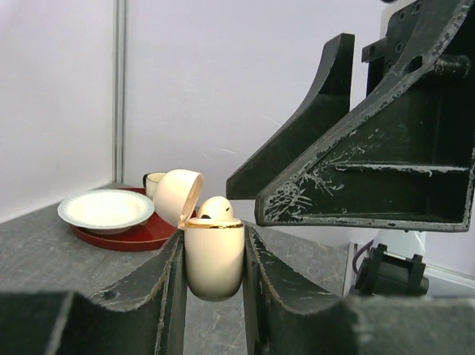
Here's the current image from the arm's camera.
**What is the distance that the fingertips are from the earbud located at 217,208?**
0.025 m

